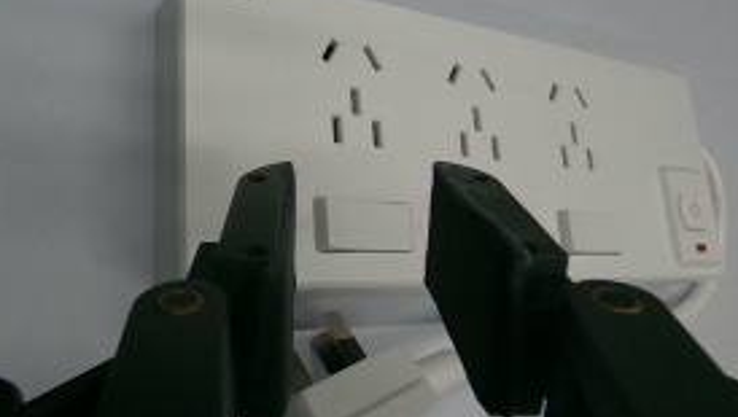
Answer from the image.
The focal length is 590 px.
The direct distance between the white plug at pixel (359, 391) and the spot at pixel (354, 318) works out to 0.04 m.
The camera sees the white plug at pixel (359, 391) at a depth of 0.14 m.
The depth of the spot at pixel (87, 168) is 0.15 m.
